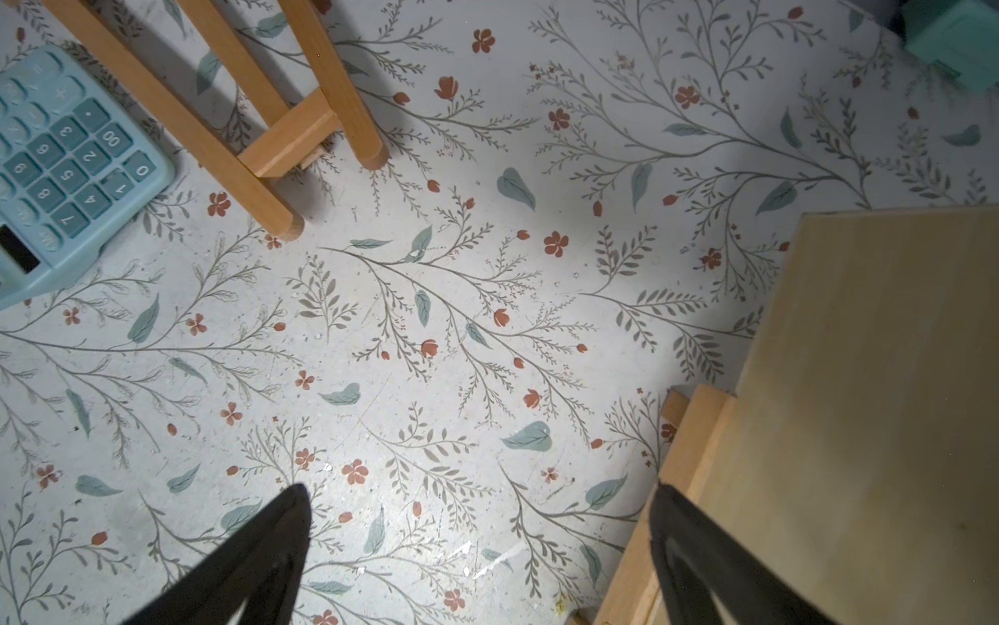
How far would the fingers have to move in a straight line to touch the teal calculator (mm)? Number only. 321
